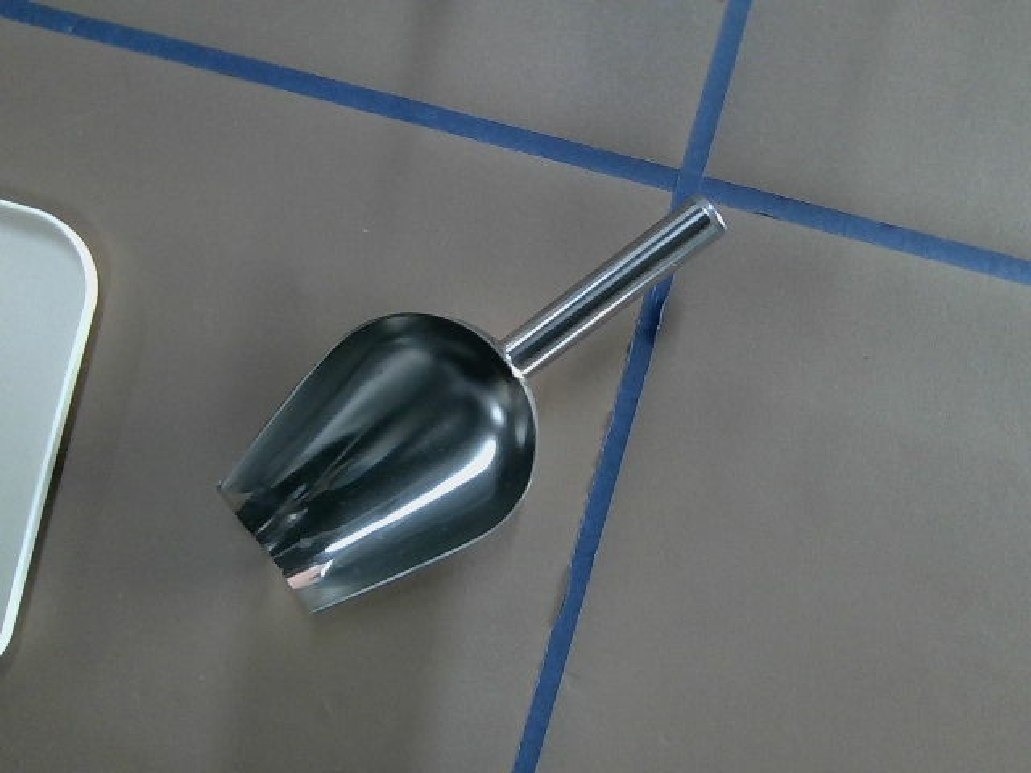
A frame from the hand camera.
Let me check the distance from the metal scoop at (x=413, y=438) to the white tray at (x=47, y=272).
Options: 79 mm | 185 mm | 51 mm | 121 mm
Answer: 185 mm
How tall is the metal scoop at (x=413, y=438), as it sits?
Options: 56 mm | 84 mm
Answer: 56 mm
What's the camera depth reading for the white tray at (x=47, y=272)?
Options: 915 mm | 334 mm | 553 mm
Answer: 334 mm
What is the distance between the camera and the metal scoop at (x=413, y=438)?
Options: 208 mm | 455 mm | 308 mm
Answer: 308 mm
